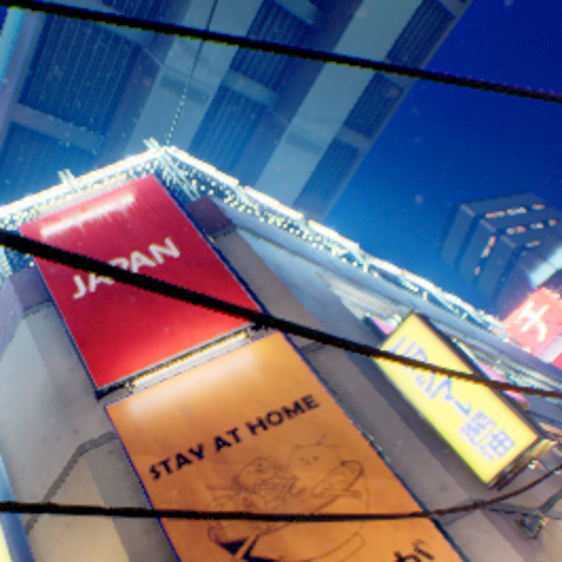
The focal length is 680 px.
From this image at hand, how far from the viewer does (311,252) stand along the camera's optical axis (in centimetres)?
1395

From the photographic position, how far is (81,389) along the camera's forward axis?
9155 millimetres

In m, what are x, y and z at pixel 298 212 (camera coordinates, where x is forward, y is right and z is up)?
(30.18, 0.53, 2.60)

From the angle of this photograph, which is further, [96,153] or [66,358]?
[96,153]

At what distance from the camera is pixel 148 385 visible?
899 cm

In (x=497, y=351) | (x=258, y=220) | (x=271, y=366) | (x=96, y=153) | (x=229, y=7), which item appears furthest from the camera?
(x=96, y=153)

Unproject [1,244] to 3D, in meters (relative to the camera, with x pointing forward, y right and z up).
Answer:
(1.56, -0.66, 0.09)

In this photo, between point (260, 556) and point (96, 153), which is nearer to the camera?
point (260, 556)

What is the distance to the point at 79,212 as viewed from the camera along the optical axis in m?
11.9

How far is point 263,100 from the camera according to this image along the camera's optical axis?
2606cm

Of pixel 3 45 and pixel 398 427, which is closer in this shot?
pixel 398 427

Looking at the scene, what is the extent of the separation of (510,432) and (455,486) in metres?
1.08

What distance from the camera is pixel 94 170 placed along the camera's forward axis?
24146 mm

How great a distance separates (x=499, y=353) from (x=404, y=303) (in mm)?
4302

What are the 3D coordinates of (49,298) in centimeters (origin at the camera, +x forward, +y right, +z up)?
(1065, -374, -29)

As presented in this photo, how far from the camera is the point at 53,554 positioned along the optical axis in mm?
8150

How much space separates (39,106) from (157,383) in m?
16.1

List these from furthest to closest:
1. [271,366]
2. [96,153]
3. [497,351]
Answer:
1. [96,153]
2. [497,351]
3. [271,366]

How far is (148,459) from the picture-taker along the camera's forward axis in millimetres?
7985

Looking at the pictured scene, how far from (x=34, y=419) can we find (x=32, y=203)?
16.7 feet

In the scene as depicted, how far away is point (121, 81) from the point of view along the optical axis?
23236 millimetres

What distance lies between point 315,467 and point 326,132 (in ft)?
66.4

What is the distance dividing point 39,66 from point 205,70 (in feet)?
16.8
